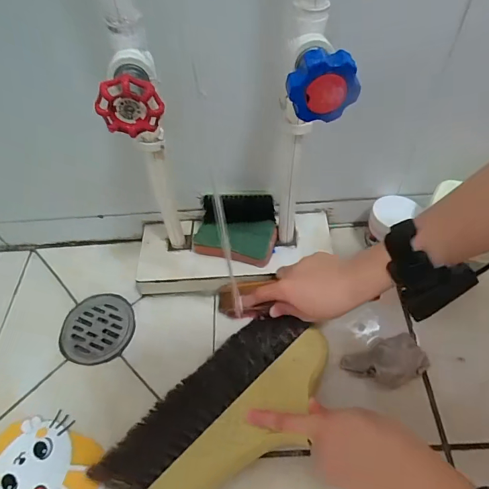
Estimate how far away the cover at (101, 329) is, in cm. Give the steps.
Edge pixels: (60, 329), (135, 329)
Physical span ≈ 10.3 cm
Span in the image = 135 - 60 = 75 px
Focal length ≈ 380 px
Depth = focal length × physical span / span in the image = 380 × 10.3 / 75 = 52.2 cm
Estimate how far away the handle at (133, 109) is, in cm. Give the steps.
Edge pixels: (94, 105), (164, 105)
Physical span ≈ 5.3 cm
Span in the image = 164 - 94 = 70 px
Depth = focal length × physical span / span in the image = 380 × 5.3 / 70 = 28.8 cm
